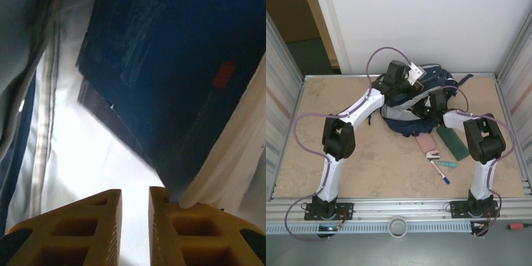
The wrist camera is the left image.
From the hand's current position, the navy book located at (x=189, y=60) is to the right.
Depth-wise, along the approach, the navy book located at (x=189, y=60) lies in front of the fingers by 0.013 m.
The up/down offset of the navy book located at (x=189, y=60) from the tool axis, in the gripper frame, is 0.048 m up.
